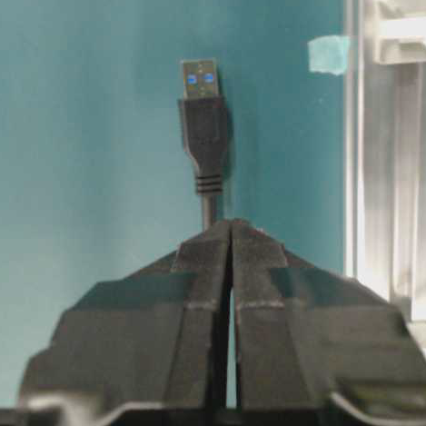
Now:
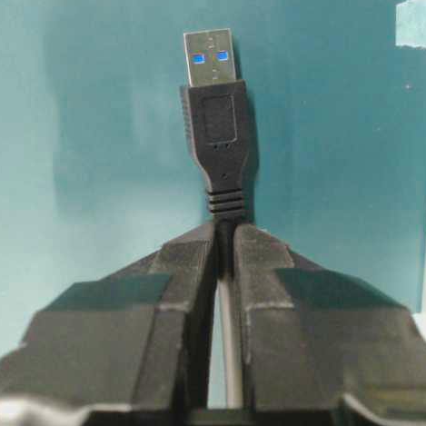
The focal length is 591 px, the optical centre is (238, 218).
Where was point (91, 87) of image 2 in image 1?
[111, 99]
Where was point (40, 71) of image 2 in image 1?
[76, 87]
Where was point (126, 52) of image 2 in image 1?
[137, 74]
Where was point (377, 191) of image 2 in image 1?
[317, 177]
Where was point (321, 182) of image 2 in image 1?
[276, 170]
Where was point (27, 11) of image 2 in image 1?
[69, 45]
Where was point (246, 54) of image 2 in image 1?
[221, 77]
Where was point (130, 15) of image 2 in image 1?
[140, 49]
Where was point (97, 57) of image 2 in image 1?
[116, 78]
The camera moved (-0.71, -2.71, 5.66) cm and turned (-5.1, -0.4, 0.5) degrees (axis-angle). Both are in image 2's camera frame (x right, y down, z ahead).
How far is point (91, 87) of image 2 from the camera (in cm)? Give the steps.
Same point in image 1: (111, 99)
Lens distortion: small
With the camera's turn undone = (111, 99) rotated by (5.1, 0.4, -0.5) degrees = (111, 44)
Disparity in y = 44 − 87 = -43 px
Pixels from centre = 44 − 218 = -174 px
Depth = (focal length × move down − pixels from centre × move ahead) / disparity = (591 × (-2.71) − (-174) × 5.66) / (-43) = (-1601.61 − (-984.84)) / (-43) = -616.77 / (-43) = 14.3 cm
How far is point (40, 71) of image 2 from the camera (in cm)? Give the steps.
Same point in image 1: (76, 87)
Lens distortion: small
With the camera's turn undone = (76, 87) rotated by (5.1, 0.4, -0.5) degrees = (75, 32)
Disparity in y = 32 − 71 = -39 px
Pixels from centre = 32 − 218 = -186 px
Depth = (focal length × move down − pixels from centre × move ahead) / disparity = (591 × (-2.71) − (-186) × 5.66) / (-39) = (-1601.61 − (-1052.76)) / (-39) = -548.85 / (-39) = 14.1 cm
